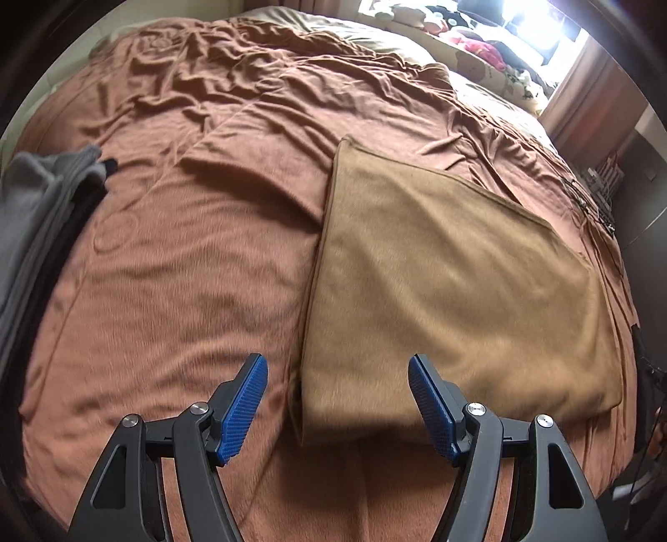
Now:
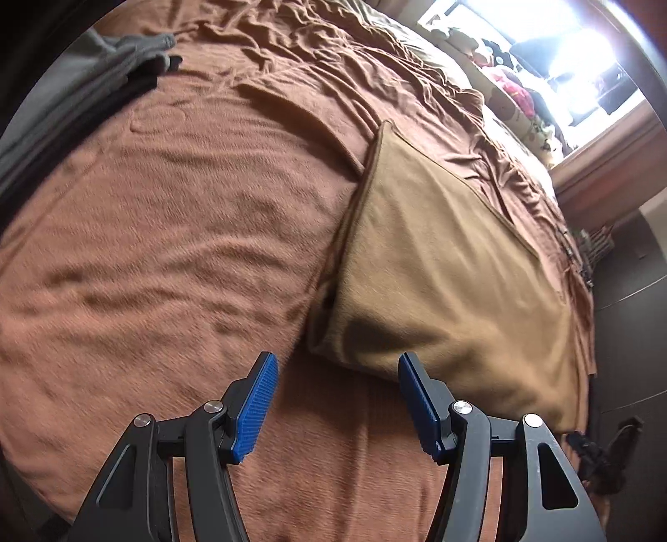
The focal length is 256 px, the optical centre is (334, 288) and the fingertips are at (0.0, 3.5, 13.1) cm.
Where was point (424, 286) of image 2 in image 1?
[407, 336]
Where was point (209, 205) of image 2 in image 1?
[177, 315]
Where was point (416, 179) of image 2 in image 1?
[384, 200]
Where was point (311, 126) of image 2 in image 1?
[259, 184]
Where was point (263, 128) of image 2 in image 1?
[211, 206]
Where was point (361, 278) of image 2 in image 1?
[327, 359]
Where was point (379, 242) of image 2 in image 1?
[345, 308]
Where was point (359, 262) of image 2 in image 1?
[323, 341]
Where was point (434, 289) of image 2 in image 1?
[421, 334]
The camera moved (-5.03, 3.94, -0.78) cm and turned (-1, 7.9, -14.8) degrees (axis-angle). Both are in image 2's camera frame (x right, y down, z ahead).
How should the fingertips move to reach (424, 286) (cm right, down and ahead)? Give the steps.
Same point in image 1: (407, 336)
Lens distortion: small
With the camera's turn undone = (407, 336) rotated by (1, -7.9, 14.8) degrees = (357, 342)
Disparity in x = 357 - 424 = -67 px
Pixels from centre = 357 - 334 = 23 px
Depth = (focal length * move right - pixels from centre * move ahead) / disparity = (256 * (-5.03) - 23 * (-0.78)) / (-67) = (-1287.68 - (-17.94)) / (-67) = -1269.74 / (-67) = 19.0 cm
Right of the camera: about 6.9 cm
Down from the camera: about -0.2 cm
From the fingertips = (right, down, depth) - fingertips = (6.9, -0.2, 19.0) - (0.0, 3.5, 13.1) = (6.9, -3.7, 5.9) cm
Between the fingers? no
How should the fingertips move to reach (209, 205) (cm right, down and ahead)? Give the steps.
Same point in image 1: (177, 315)
Lens distortion: too large to triangulate
Estimated depth: about 14.7 cm
Right of the camera: about -8.2 cm
Down from the camera: about -5.4 cm
From the fingertips = (right, down, depth) - fingertips = (-8.2, -5.4, 14.7) - (0.0, 3.5, 13.1) = (-8.2, -8.9, 1.6) cm
Between the fingers? no
